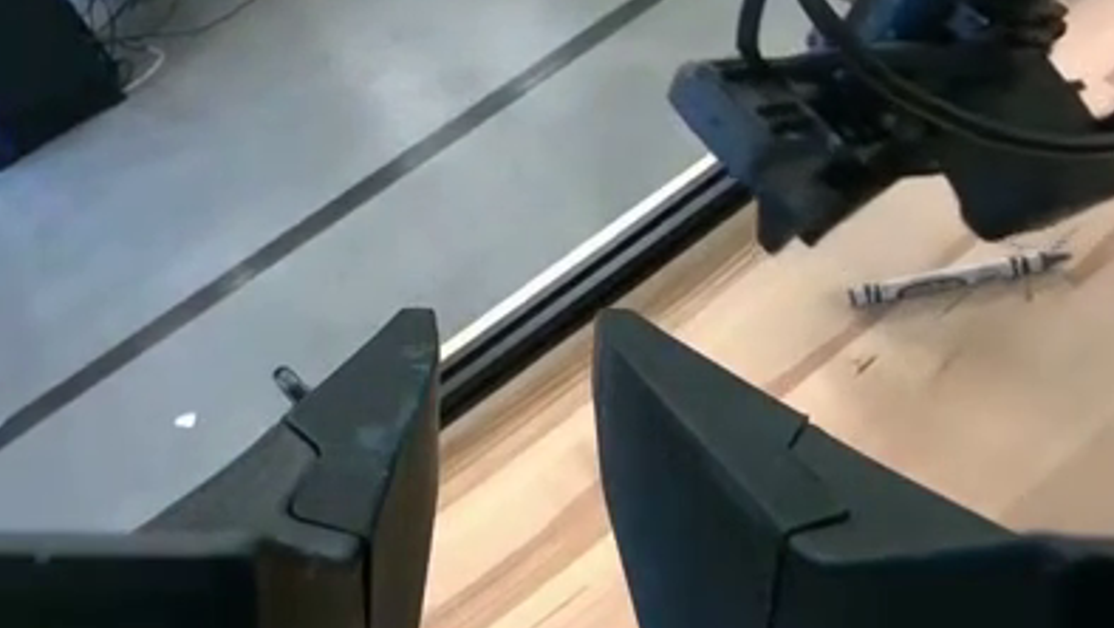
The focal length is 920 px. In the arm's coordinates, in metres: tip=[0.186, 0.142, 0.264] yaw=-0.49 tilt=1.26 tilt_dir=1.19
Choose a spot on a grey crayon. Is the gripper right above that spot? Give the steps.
Grey crayon: pixel (959, 281)
Where the gripper would land: below the picture
Error right in the picture ≈ 0.141 m
Error up in the picture ≈ 0.222 m
Picture right, in the arm's axes = (cos(yaw), sin(yaw)) = (cos(-0.49), sin(-0.49)) = (0.882, -0.471)
Picture up, in the arm's axes = (-sin(yaw), cos(yaw)) = (0.471, 0.882)
Move = error right × picture right + error up × picture up = 0.141 × (0.882, -0.471) + 0.222 × (0.471, 0.882) = (0.229, 0.129) m
Goal = tip + move = (0.186, 0.142) + (0.229, 0.129) = (0.415, 0.271) m
Length of the move = √(0.229² + 0.129²) = 0.263 m
Lined up (within 0.02 m)? 0.263 ≥ 0.02, so no
